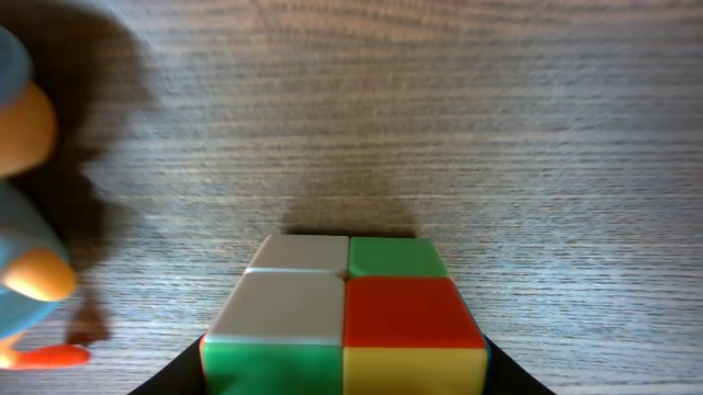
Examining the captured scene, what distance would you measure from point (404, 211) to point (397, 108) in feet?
0.101

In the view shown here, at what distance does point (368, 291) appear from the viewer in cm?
7.6

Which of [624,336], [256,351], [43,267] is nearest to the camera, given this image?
[256,351]

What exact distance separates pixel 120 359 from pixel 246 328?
99mm

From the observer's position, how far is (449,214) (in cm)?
10.9

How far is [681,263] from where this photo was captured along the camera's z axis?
112 millimetres

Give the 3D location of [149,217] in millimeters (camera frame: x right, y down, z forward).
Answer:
(-62, 7, 111)

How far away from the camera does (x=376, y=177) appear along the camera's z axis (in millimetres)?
106

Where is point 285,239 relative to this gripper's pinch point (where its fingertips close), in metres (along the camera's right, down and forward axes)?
(-0.018, -0.022, 0.008)

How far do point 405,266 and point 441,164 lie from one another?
3.4 centimetres

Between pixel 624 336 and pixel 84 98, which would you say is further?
pixel 624 336

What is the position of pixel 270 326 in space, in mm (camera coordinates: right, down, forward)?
(-14, 24, 64)

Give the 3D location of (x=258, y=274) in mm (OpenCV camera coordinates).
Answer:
(-21, 18, 83)

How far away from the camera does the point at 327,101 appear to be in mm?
99

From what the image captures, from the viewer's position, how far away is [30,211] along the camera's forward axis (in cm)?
10.2

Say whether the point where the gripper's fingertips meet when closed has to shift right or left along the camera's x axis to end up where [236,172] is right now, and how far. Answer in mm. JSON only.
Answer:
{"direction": "left", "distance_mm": 33}

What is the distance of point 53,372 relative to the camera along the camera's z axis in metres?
0.131

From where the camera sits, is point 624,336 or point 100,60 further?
point 624,336

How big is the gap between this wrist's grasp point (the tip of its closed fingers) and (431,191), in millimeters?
46

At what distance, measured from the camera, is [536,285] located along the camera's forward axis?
11.5cm

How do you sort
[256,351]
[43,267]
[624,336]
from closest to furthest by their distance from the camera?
[256,351] → [43,267] → [624,336]

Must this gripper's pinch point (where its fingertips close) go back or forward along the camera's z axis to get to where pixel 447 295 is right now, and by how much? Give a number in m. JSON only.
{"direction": "back", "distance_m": 0.021}

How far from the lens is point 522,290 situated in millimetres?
116

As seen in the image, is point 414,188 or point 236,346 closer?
point 236,346

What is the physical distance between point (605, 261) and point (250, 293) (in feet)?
0.357

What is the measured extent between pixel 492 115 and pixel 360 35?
1.67 inches

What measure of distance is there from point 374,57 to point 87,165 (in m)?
0.091
